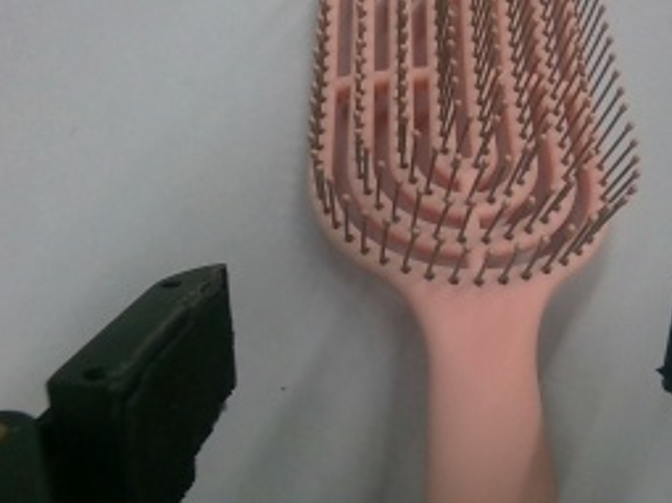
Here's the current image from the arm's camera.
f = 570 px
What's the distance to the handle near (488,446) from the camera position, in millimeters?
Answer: 96 mm.
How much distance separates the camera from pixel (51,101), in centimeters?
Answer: 16.2 cm.
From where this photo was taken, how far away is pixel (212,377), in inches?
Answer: 3.5 in.
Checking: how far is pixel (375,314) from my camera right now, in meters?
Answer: 0.134 m.
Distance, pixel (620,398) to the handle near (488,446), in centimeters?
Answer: 4.7 cm.
